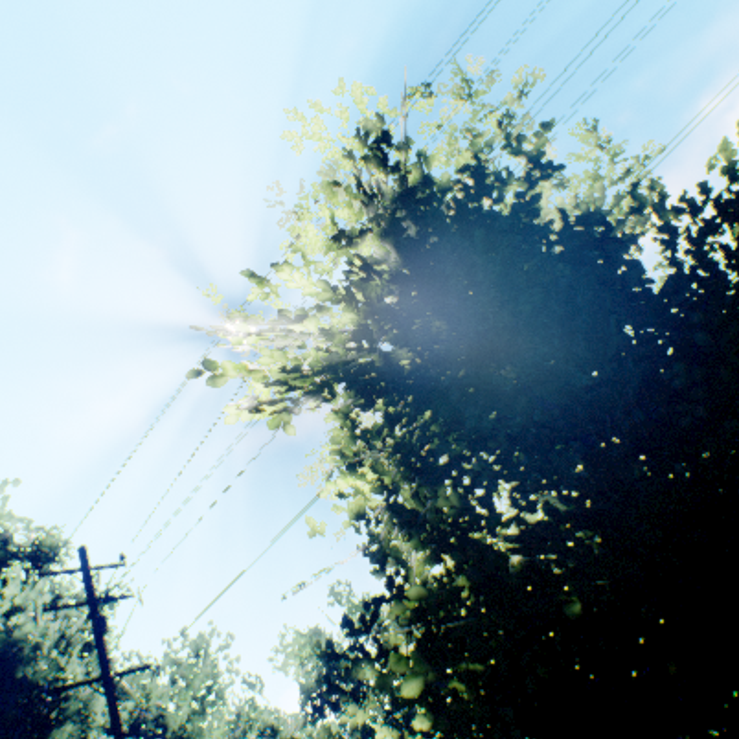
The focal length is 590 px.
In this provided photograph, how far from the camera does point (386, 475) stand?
392cm

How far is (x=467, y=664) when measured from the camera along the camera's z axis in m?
3.97

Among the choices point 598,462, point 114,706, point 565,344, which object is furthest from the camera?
point 114,706

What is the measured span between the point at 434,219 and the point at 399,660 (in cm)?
270

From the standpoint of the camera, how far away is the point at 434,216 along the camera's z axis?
4.03 metres

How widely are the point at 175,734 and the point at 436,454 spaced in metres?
31.7

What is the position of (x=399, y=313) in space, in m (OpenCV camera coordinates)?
(0.23, -0.43, 4.29)

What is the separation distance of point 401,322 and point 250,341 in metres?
1.01

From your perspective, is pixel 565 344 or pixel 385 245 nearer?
pixel 565 344

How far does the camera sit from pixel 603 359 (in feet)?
9.33

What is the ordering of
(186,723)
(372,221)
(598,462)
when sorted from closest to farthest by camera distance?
(598,462) → (372,221) → (186,723)

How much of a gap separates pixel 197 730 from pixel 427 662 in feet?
103

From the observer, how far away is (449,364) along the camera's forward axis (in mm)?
3628

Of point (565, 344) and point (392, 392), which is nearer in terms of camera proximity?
point (565, 344)

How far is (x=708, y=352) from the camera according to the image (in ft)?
11.0

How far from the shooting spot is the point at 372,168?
4.18 metres

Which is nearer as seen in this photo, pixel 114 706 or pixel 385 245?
pixel 385 245

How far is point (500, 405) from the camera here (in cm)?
306

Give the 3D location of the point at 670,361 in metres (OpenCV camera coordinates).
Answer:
(1.69, -0.07, 3.36)

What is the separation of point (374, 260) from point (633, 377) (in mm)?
2017

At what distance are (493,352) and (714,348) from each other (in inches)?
51.3

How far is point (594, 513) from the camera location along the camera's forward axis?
7.82 ft

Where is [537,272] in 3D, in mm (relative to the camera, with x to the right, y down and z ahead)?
(1015, -598, 3536)
